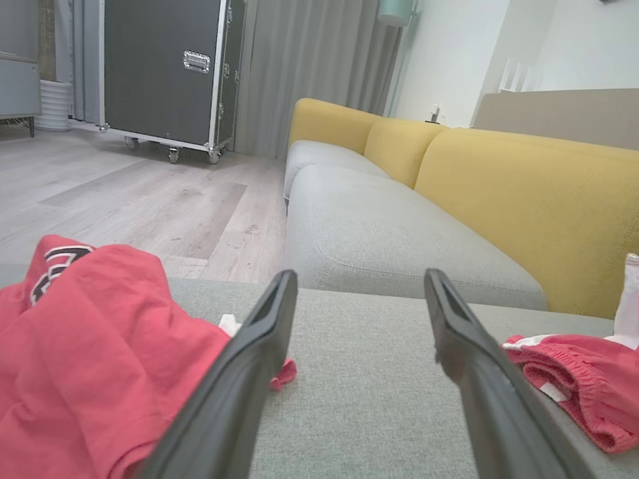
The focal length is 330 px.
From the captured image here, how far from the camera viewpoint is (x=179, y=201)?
172.1 cm

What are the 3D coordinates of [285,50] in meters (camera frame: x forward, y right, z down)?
(3.197, -0.316, -1.790)

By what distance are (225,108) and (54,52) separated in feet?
4.182

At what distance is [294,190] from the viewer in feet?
4.333

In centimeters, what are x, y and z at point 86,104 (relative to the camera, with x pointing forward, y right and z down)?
(302.6, -200.1, -116.6)

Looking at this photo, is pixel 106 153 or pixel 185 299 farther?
pixel 106 153

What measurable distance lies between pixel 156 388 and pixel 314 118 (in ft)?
8.736

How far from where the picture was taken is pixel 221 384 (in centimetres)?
6.6

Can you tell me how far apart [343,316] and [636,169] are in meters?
0.714

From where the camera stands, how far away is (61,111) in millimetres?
2601

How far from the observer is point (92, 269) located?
0.713 feet

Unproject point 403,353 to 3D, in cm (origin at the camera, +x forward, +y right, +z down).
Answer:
(30.0, 8.1, 11.0)

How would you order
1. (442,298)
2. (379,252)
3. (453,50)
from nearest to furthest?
1. (442,298)
2. (379,252)
3. (453,50)

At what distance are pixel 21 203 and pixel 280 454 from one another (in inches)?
64.56

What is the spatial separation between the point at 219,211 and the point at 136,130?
1.147 metres

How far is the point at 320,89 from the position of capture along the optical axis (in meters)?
3.332

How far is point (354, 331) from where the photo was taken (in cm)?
32.8

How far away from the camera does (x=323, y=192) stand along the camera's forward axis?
3.308ft

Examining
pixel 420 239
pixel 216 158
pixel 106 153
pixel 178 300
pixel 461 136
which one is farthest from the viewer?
pixel 216 158

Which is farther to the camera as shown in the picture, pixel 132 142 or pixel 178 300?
pixel 132 142

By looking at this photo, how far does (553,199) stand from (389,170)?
1.263m

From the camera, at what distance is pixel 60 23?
8.711ft
